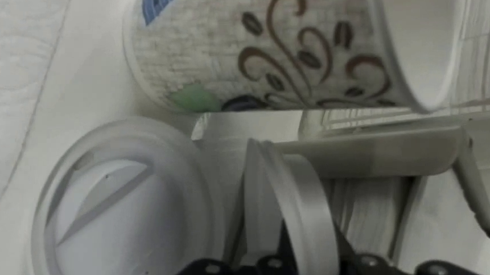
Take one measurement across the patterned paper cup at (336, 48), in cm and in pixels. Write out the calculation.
Physical size ≈ 12.6 cm
Edges: (124, 48), (457, 48)
Apparent size = 457 - 124 = 333 px
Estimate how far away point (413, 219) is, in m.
0.183
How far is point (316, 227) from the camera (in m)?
0.144
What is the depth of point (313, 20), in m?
0.109
